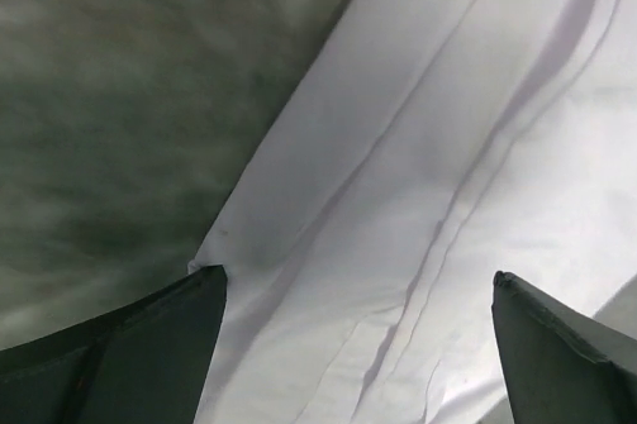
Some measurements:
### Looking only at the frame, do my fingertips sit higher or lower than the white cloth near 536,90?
The fingertips are lower in the frame.

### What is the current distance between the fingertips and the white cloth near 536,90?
The white cloth near 536,90 is 0.084 metres away.

